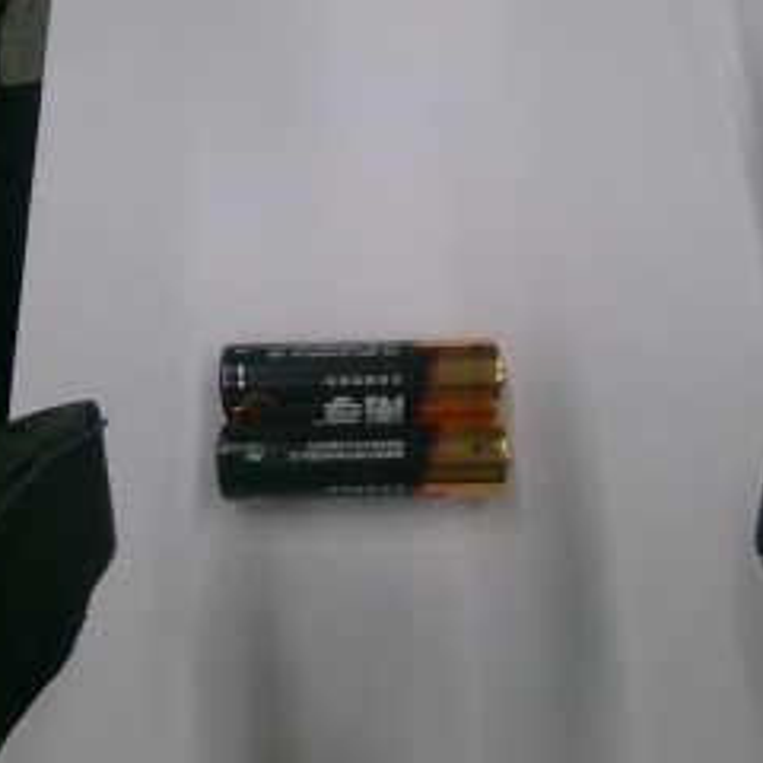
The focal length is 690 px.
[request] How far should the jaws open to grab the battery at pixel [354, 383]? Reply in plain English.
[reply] The battery at pixel [354, 383]: about 14mm.
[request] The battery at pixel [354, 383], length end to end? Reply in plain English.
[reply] I'd say 49mm.
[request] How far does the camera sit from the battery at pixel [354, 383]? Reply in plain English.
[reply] Close to 120mm.
